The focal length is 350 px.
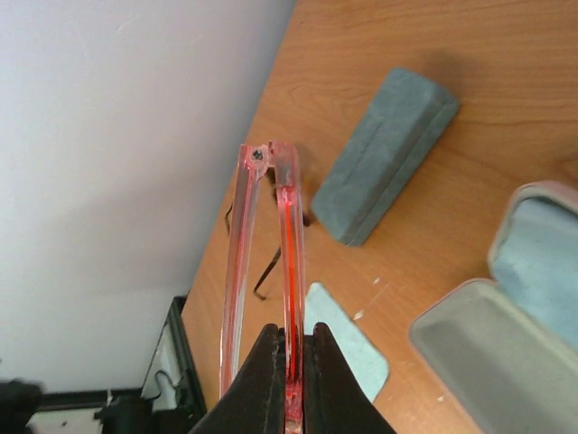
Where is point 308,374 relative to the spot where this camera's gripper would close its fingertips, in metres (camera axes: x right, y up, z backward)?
(0.002, 0.001, 0.025)

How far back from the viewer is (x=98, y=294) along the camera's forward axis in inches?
29.17

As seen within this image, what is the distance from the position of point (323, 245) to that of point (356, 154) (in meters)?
0.117

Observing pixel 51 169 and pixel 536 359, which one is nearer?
pixel 536 359

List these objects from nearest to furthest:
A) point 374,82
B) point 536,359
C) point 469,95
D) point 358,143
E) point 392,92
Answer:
point 536,359, point 469,95, point 392,92, point 358,143, point 374,82

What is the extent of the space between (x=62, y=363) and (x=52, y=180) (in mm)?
426

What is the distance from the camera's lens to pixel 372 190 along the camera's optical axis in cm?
30.9

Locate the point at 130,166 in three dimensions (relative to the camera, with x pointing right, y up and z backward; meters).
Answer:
(-0.299, 0.092, -0.665)

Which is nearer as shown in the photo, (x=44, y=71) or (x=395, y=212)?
(x=395, y=212)

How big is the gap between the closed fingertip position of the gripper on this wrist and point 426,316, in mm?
171

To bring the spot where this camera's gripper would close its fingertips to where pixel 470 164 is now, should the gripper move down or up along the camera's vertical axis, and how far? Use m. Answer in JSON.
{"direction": "up", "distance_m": 0.072}

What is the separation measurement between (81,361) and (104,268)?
0.810ft

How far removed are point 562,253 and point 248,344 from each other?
40.3 centimetres

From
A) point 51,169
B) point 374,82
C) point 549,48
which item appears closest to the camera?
point 549,48

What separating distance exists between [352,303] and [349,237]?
66 millimetres

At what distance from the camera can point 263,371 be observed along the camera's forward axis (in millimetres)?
68

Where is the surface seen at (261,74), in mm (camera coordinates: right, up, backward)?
(-54, 278, -697)

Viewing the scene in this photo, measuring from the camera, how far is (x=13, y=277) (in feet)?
2.155

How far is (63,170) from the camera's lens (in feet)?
2.039

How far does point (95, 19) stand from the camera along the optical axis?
55.7 centimetres

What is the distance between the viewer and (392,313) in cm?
30.2

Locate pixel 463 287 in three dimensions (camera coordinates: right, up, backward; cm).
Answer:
(11.7, -4.8, -23.5)

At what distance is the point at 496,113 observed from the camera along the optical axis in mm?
260

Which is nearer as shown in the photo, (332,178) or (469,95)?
(469,95)

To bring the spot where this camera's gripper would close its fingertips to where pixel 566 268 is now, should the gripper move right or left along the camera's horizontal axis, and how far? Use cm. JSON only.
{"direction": "right", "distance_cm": 14.6}

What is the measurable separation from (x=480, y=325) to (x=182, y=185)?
613 mm

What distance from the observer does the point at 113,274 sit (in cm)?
73.6
